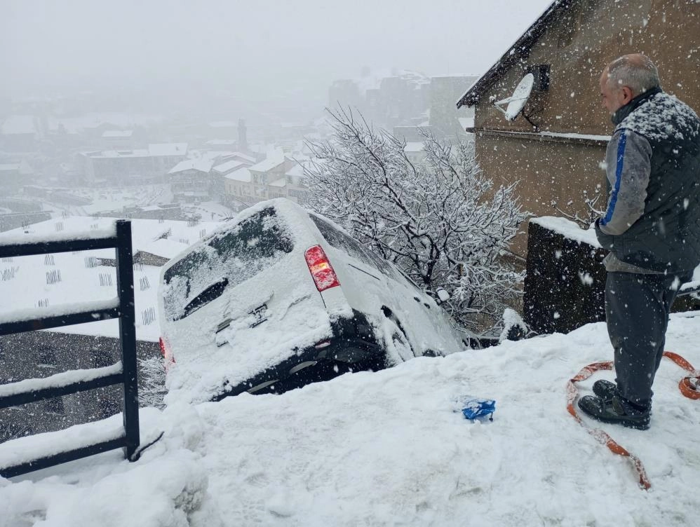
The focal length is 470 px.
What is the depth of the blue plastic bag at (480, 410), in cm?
270.1
